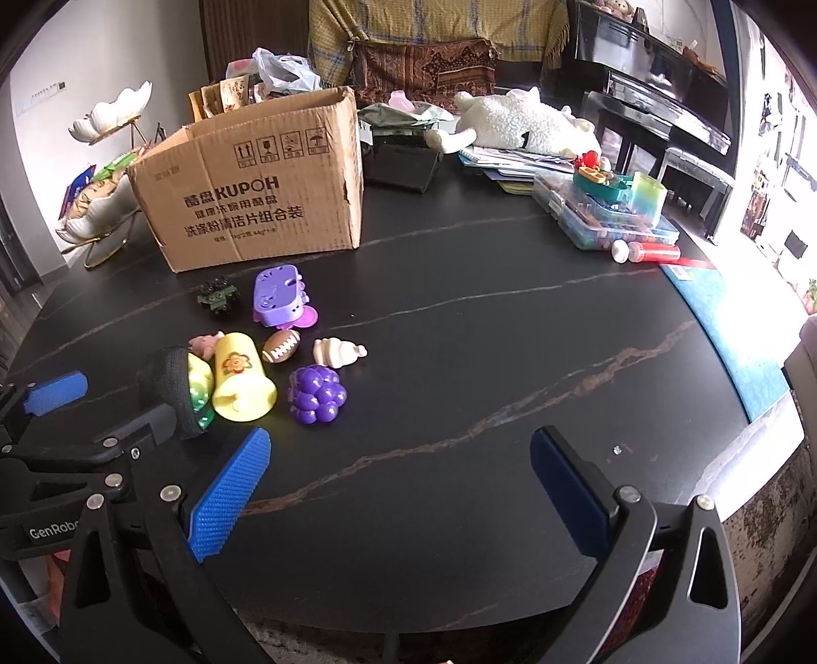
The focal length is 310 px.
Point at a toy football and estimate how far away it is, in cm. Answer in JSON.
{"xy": [281, 346], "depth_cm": 21.6}
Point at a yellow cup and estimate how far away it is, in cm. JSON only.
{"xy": [240, 378], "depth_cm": 17.3}
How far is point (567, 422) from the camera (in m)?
0.188
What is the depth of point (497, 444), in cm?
18.3
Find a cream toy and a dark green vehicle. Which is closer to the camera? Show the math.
Cream toy: at (337, 353), depth ≈ 21.1 cm
Dark green vehicle: at (219, 294), depth ≈ 24.9 cm
Comparison: 21.1 < 24.9
Closer to the camera: cream toy
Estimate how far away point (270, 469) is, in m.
0.174
